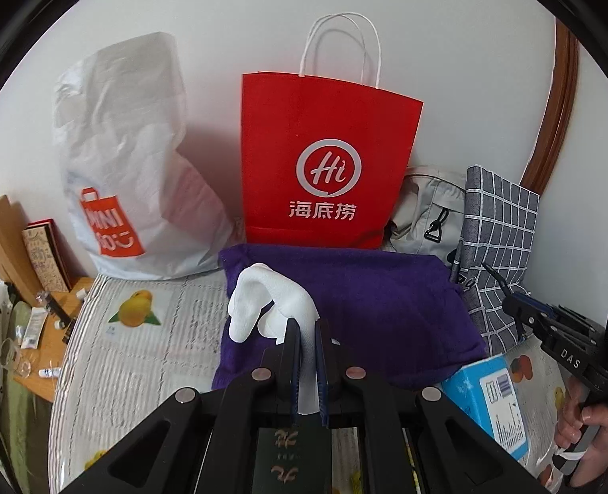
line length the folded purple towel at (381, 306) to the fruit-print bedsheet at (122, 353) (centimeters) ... 37.2
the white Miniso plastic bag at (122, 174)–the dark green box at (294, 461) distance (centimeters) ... 30.4
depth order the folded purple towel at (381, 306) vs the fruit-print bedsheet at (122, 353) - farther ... folded purple towel
